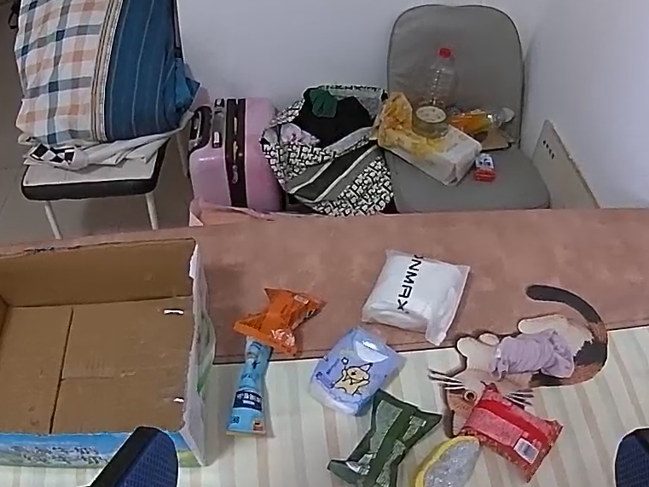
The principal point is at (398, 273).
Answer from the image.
Give me the signed offset of the blue tube from the camera along each of the axes x forward, y right, z up, in centimetres.
Answer:
(58.2, -17.2, -12.8)
